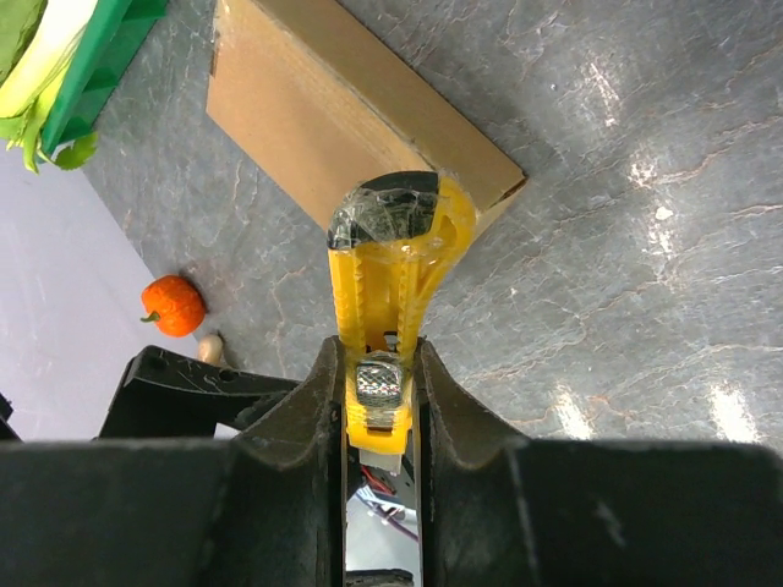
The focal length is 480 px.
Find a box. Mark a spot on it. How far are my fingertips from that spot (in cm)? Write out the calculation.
Where the fingertips would meet: pixel (382, 352), depth ≈ 14.9 cm
Box: pixel (311, 94), depth ≈ 24.3 cm
Ahead = object depth - fingertip depth = 24.3 - 14.9 = 9.4 cm
Right of the fingertips ≈ -3.8 cm
Down from the fingertips ≈ -12.0 cm
Total distance = sqrt(ahead^2 + right^2 + down^2) = sqrt(9.4^2 + (-3.8)^2 + (-12.0)^2) = 15.7 cm
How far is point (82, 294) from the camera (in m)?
0.674
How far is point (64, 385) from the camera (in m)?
0.647
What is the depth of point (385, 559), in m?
0.682
